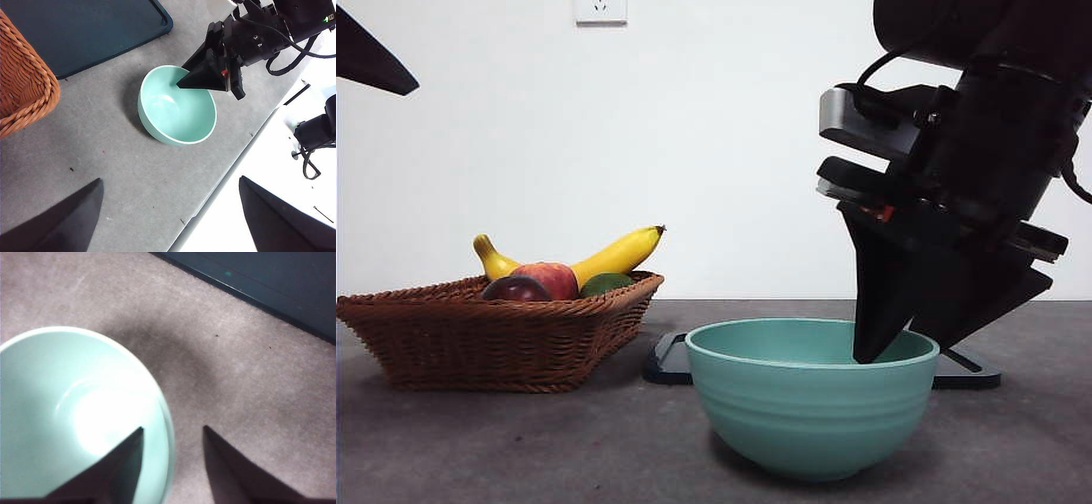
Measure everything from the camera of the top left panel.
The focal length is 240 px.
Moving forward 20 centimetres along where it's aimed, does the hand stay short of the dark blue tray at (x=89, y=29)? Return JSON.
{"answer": true}
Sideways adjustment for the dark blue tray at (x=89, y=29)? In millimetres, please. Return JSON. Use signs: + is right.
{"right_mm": -126}
